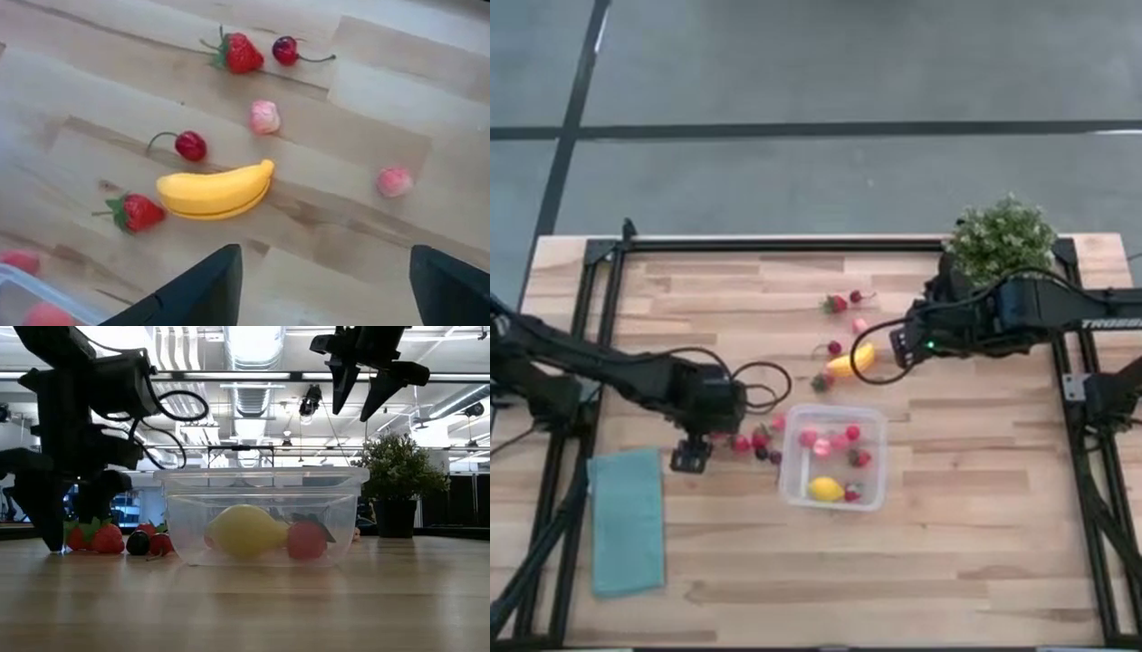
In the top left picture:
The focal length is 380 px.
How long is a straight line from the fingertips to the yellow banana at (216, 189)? Approximately 20.0 centimeters.
